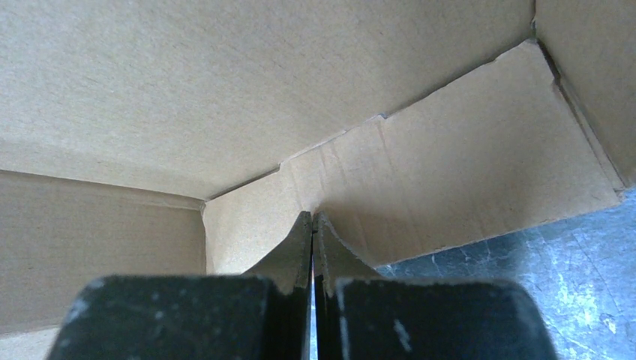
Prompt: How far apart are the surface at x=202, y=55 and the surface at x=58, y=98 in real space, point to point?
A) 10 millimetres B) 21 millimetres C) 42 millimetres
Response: C

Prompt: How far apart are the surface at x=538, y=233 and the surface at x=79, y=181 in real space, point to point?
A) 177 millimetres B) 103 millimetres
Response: A

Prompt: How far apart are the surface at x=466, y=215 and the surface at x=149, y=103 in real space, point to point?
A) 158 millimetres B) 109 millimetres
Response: B

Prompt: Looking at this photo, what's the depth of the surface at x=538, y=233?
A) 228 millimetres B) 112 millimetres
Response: B

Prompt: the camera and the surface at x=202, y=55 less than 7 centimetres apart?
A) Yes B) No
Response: B

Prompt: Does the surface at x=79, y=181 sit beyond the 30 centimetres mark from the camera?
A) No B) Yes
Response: A

